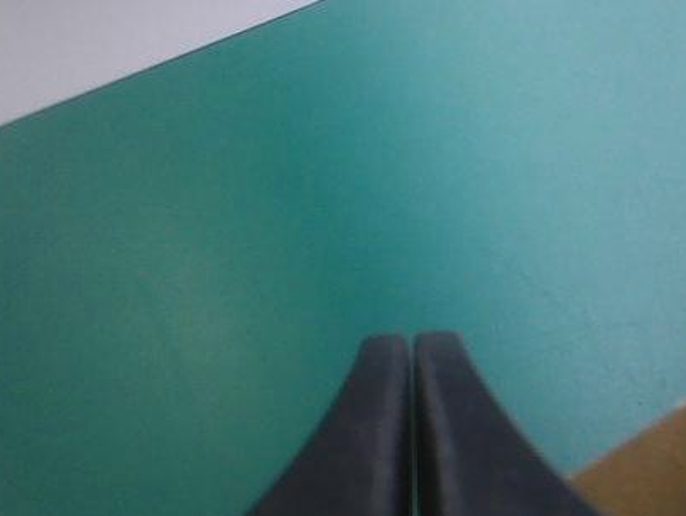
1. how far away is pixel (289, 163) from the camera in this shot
595 millimeters.
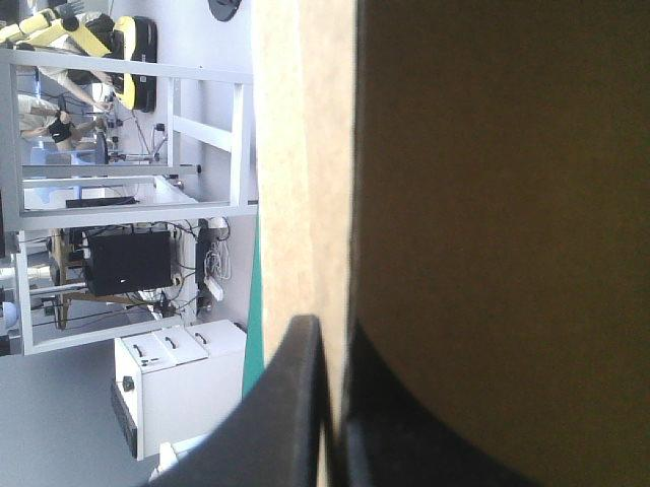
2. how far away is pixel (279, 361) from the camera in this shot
93 millimeters.
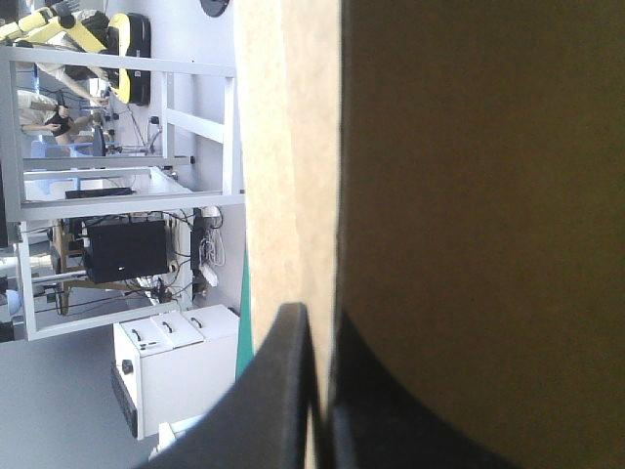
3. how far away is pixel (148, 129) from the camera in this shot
3683 millimeters.
